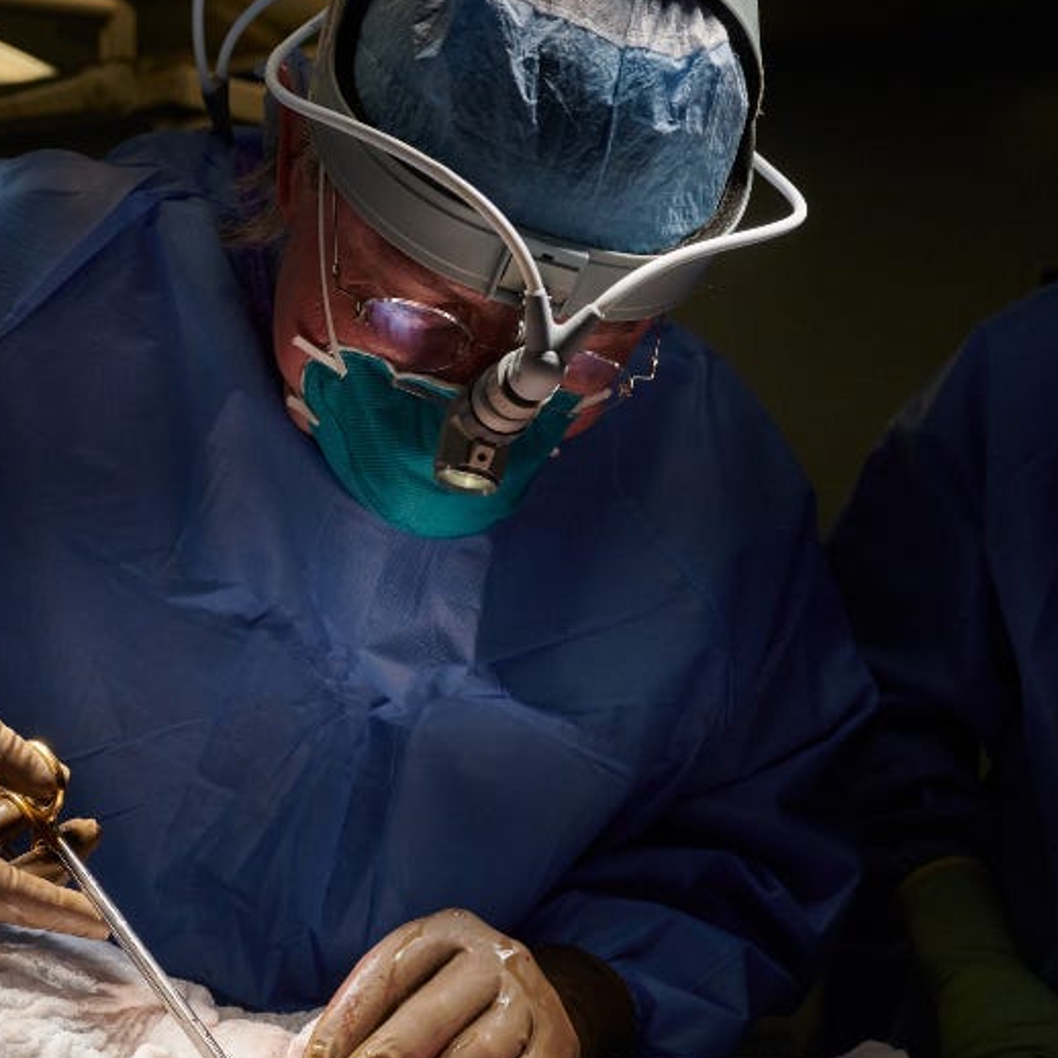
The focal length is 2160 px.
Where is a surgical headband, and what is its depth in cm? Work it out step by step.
Pixel: (605, 105)
Edge pixels: (327, 21), (750, 129)
Span in the image = √((750 - 327)² + (129 - 21)²) = 437 px
True span ≈ 19.1 cm
Depth = focal length · true span / span in the image = 2160 · 19.1 / 437 = 94.4 cm
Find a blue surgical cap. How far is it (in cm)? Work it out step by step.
Pixel: (562, 88)
Edge pixels: (366, 11), (734, 158)
Span in the image = √((734 - 366)² + (158 - 11)²) = 396 px
True span ≈ 17.2 cm
Depth = focal length · true span / span in the image = 2160 · 17.2 / 396 = 93.8 cm
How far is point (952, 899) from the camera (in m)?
1.218
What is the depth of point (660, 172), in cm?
94.6
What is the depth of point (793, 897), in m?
1.149
